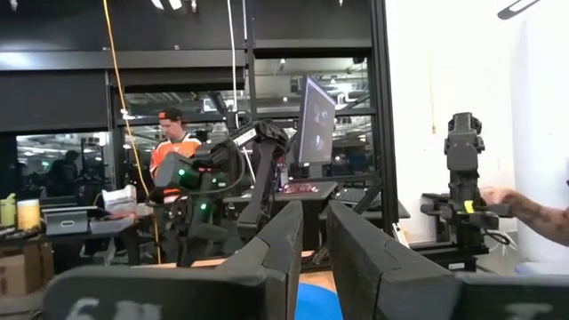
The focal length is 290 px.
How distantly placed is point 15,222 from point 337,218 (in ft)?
8.49

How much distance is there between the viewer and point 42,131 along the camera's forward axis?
302.7 centimetres

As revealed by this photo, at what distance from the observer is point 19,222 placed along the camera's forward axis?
1.85m

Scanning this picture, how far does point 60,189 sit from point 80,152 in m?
0.46

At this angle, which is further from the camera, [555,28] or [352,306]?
[555,28]

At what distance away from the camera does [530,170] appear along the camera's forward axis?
278.8cm

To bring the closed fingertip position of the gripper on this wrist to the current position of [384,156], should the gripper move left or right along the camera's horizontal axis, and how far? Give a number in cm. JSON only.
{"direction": "right", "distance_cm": 26.3}

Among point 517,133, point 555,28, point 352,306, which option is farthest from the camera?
point 517,133

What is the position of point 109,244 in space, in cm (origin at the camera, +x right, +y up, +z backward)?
(-175.6, -81.6, -282.5)

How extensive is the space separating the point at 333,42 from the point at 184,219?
10.490ft

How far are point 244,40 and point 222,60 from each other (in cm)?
33.1

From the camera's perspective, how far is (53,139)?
125.26 inches

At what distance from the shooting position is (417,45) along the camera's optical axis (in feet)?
10.06

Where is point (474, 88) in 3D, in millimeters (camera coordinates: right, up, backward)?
(1956, 774, -2978)

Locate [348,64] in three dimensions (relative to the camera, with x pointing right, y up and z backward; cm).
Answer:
(77.0, 122.0, -357.1)

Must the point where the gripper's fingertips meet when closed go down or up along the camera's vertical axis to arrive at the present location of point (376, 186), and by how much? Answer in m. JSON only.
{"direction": "down", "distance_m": 0.048}

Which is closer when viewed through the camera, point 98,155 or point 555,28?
point 555,28

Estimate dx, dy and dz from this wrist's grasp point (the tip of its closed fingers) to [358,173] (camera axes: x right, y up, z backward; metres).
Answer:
(0.858, -0.117, -3.382)

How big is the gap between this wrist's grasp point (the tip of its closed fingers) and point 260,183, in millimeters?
693

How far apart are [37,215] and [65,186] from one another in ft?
4.98

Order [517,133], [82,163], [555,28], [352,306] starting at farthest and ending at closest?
[82,163] → [517,133] → [555,28] → [352,306]

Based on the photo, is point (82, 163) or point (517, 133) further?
point (82, 163)

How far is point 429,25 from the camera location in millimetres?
3038

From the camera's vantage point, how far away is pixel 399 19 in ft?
10.14

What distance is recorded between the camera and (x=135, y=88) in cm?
319.7

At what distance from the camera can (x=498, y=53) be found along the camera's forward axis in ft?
9.59

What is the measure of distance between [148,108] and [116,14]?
100.1 cm
